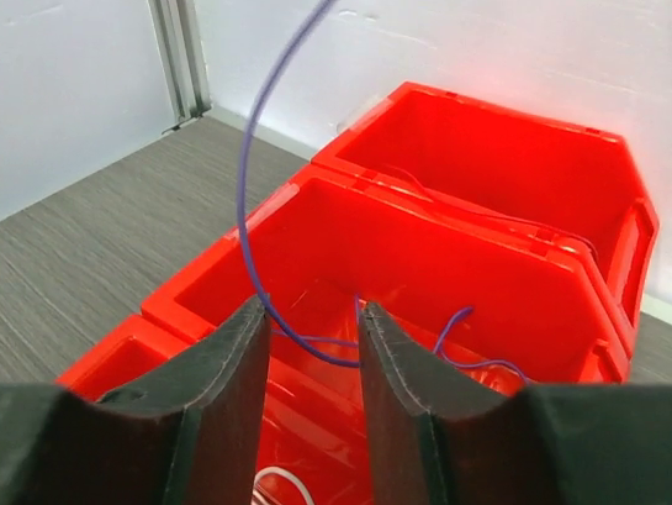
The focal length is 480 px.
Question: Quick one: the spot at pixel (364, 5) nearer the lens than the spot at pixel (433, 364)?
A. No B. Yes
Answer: A

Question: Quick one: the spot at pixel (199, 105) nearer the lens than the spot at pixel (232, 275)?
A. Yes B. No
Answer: B

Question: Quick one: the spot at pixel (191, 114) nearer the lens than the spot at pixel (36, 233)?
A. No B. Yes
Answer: A

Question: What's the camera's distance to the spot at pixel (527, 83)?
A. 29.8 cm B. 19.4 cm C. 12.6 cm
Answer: A

